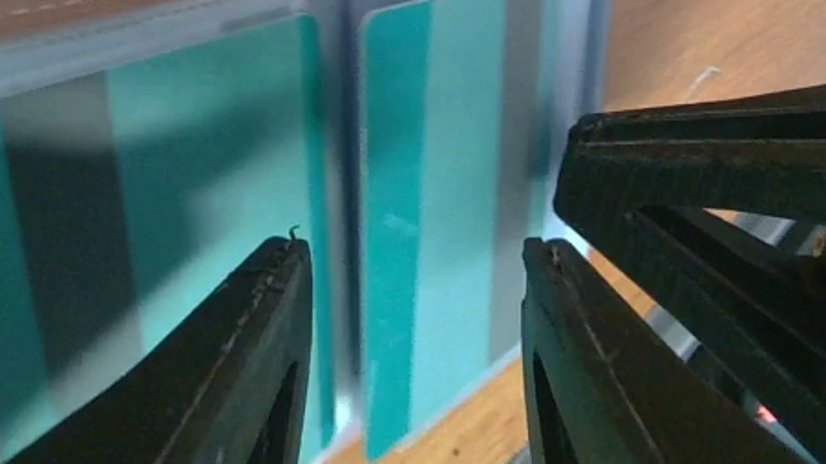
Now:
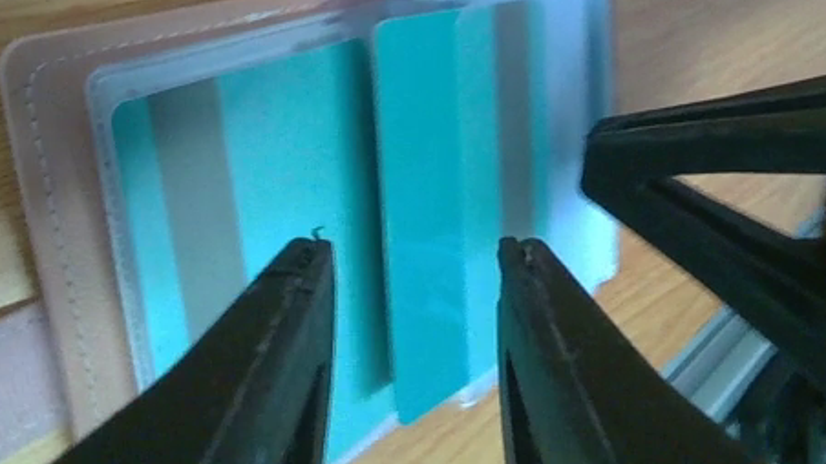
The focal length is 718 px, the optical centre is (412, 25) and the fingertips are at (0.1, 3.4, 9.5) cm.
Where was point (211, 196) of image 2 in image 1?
[91, 225]
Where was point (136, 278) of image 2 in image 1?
out of view
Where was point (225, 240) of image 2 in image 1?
[111, 279]
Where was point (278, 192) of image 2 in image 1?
[191, 212]
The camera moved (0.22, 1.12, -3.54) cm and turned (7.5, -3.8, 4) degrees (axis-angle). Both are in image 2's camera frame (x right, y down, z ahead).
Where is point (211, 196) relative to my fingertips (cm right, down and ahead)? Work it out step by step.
Match in image 1: (91, 225)
Lens distortion: small
Without the rotation = (91, 225) rotated by (-7.5, 3.8, -4) degrees = (151, 345)
Disparity in y = 345 - 196 = 149 px
Pixels from centre = 345 - 25 = 320 px
Depth = (focal length * move down - pixels from centre * move ahead) / disparity = (718 * 1.12 - 320 * (-3.54)) / 149 = (804.16 - (-1132.8)) / 149 = 1936.96 / 149 = 13.0 cm
Right of the camera = (x - centre x) * depth / focal length = (211 - 412) * 13.0 / 718 = -3.6 cm
Down from the camera = (y - centre y) * depth / focal length = (196 - 25) * 13.0 / 718 = 3.1 cm
From the fingertips = (right, down, depth) - fingertips = (-3.6, 3.1, 13.0) - (0.1, 3.4, 9.5) = (-3.7, -0.3, 3.5) cm
Between the fingers? no
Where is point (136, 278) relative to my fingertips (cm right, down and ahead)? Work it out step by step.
Match in image 1: out of view, so can't triangulate
Depth ≈ 11.6 cm
Right of the camera = (x - centre x) * depth / focal length = (136 - 412) * 11.6 / 718 = -4.5 cm
Down from the camera = (y - centre y) * depth / focal length = (278 - 25) * 11.6 / 718 = 4.1 cm
From the fingertips = (right, down, depth) - fingertips = (-4.5, 4.1, 11.6) - (0.1, 3.4, 9.5) = (-4.6, 0.7, 2.1) cm
Between the fingers? maybe
